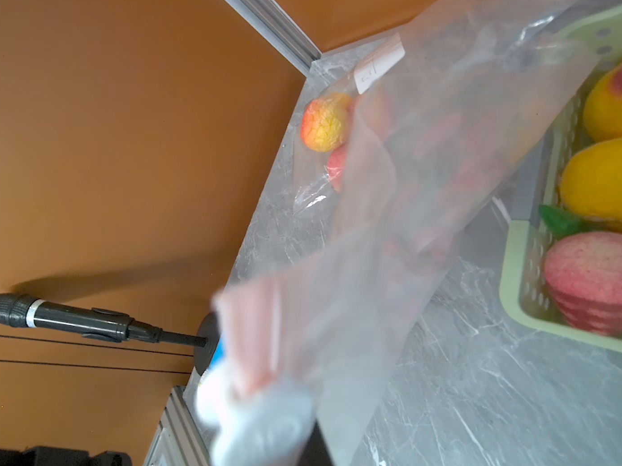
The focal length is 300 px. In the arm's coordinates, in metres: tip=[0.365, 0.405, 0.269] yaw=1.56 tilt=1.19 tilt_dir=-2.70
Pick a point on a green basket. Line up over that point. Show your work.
Green basket: at (529, 248)
Spot straight below the gripper: (280, 403)
Error right in the image: about 0.057 m
Error up in the image: about 0.091 m
Image right, in the arm's axes = (cos(yaw), sin(yaw)) = (cos(1.56), sin(1.56)) = (0.011, 1.000)
Image up, in the arm's axes = (-sin(yaw), cos(yaw)) = (-1.000, 0.011)
Move = error right * image right + error up * image up = 0.057 * (0.011, 1.000) + 0.091 * (-1.000, 0.011) = (-0.090, 0.058) m
Goal = tip + move = (0.365, 0.405) + (-0.090, 0.058) = (0.275, 0.463) m
Distance to move = sqrt((-0.090)^2 + 0.058^2) = 0.107 m
Lined up to begin with (within 0.02 m)? 0.107 >= 0.02, so no
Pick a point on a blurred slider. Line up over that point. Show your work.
Blurred slider: at (258, 416)
Spot straight below the gripper: (280, 403)
Error right in the image: about 0.010 m (measured parallel to the ground, though from here the point appears left of the landing spot)
Error up in the image: about -0.003 m
Image right, in the arm's axes = (cos(yaw), sin(yaw)) = (cos(1.56), sin(1.56)) = (0.011, 1.000)
Image up, in the arm's axes = (-sin(yaw), cos(yaw)) = (-1.000, 0.011)
Move = error right * image right + error up * image up = 0.010 * (0.011, 1.000) + (-0.003) * (-1.000, 0.011) = (0.003, 0.010) m
Goal = tip + move = (0.365, 0.405) + (0.003, 0.010) = (0.368, 0.415) m
Distance to move = sqrt(0.003^2 + 0.010^2) = 0.010 m
Lined up to begin with (within 0.02 m)? 0.010 < 0.02, so yes
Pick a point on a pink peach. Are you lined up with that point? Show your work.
Pink peach: at (611, 285)
Spot straight below the gripper: (280, 403)
Error right in the image: about 0.085 m
Error up in the image: about 0.062 m
Image right, in the arm's axes = (cos(yaw), sin(yaw)) = (cos(1.56), sin(1.56)) = (0.011, 1.000)
Image up, in the arm's axes = (-sin(yaw), cos(yaw)) = (-1.000, 0.011)
Move = error right * image right + error up * image up = 0.085 * (0.011, 1.000) + 0.062 * (-1.000, 0.011) = (-0.061, 0.086) m
Goal = tip + move = (0.365, 0.405) + (-0.061, 0.086) = (0.304, 0.491) m
Distance to move = sqrt((-0.061)^2 + 0.086^2) = 0.105 m
Lined up (within 0.02 m)? 0.105 >= 0.02, so no
